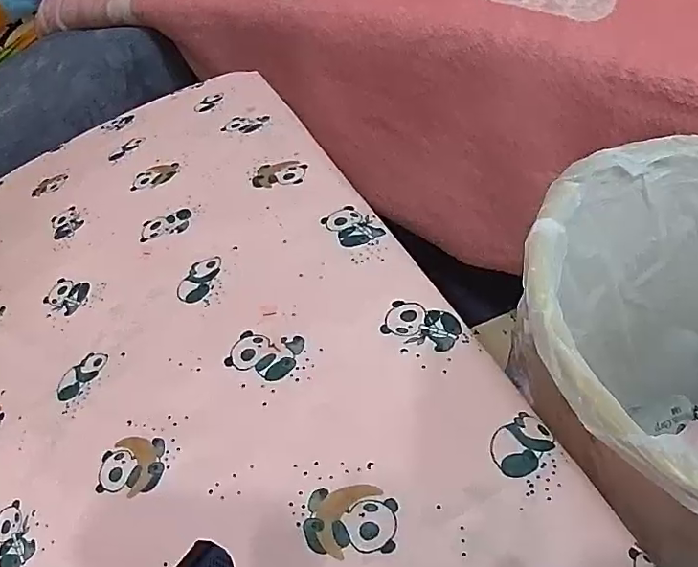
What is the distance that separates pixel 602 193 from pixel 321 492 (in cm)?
20.8

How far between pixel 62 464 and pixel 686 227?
1.214ft

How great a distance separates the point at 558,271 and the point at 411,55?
0.913 feet

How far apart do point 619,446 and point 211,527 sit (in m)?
0.149

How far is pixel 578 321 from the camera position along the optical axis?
33.8cm

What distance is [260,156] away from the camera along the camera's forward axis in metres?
0.376

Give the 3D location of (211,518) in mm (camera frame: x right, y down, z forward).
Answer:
(-54, 84, 204)

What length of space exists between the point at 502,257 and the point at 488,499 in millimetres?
328

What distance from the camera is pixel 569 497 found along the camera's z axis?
0.180m

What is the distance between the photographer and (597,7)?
0.390m

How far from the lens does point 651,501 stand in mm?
175

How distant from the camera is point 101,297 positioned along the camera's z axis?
1.022ft

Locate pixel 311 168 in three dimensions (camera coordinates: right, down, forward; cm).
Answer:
(-2.4, -7.0, 35.5)

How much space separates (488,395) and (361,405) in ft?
0.162

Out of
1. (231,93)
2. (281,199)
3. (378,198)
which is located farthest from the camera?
(378,198)

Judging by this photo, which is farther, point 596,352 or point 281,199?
point 596,352

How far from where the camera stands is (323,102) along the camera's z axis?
0.560 meters

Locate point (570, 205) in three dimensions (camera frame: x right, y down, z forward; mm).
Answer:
(105, -40, 269)

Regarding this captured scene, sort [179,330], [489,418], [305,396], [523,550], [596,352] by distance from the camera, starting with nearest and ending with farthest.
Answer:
[523,550]
[489,418]
[305,396]
[179,330]
[596,352]

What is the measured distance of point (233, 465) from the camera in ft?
0.716

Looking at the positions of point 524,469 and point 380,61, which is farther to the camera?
point 380,61

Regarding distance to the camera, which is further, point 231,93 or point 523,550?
point 231,93

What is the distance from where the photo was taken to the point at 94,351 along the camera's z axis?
0.922 ft
